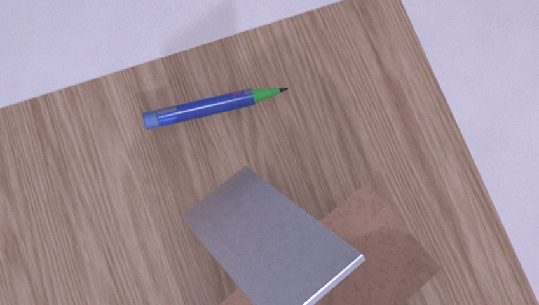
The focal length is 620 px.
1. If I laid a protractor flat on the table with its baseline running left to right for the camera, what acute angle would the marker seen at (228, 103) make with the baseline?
15°
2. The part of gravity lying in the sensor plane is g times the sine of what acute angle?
14°
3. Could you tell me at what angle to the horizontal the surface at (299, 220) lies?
50°
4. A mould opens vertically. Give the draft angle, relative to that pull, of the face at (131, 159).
90°
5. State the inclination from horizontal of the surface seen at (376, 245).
0°
